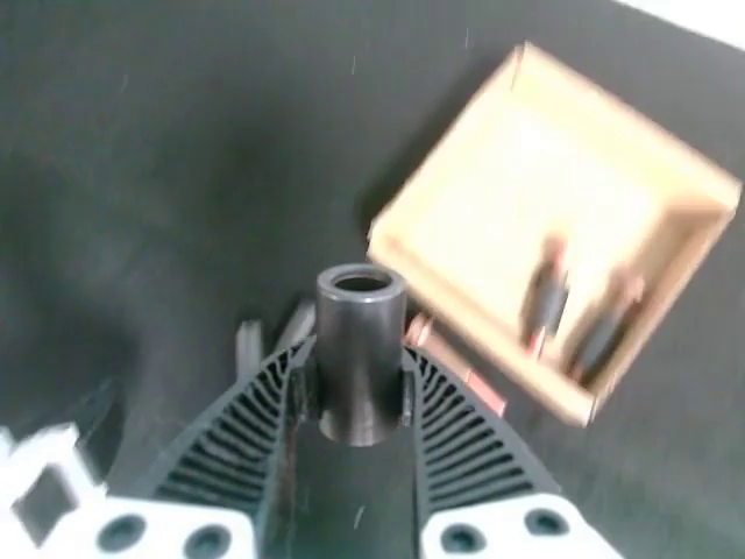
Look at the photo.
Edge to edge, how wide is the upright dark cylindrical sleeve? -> About 2.1cm across.
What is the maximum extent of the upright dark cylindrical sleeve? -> I'd guess 4.5cm.
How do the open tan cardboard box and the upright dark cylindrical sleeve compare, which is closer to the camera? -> the upright dark cylindrical sleeve
